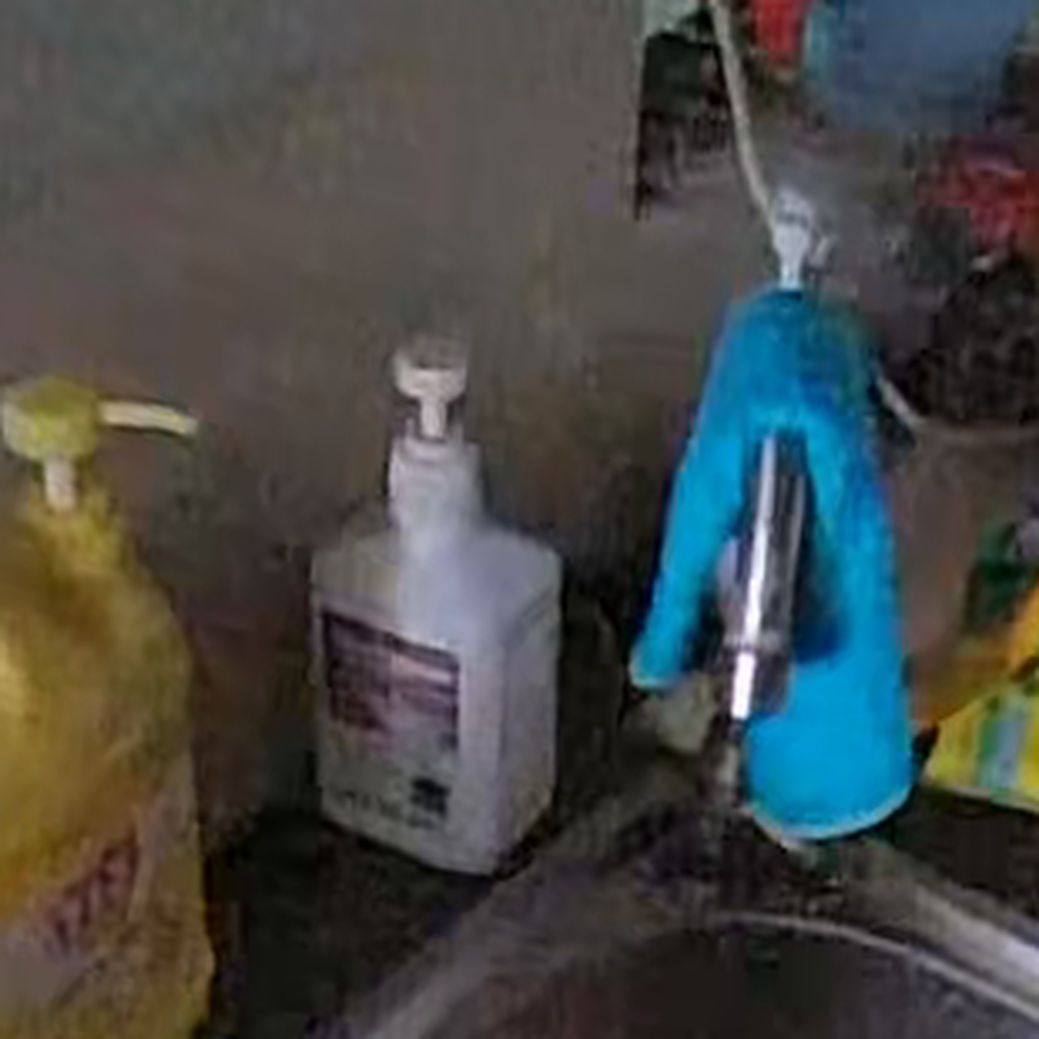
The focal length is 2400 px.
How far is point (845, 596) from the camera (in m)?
0.696
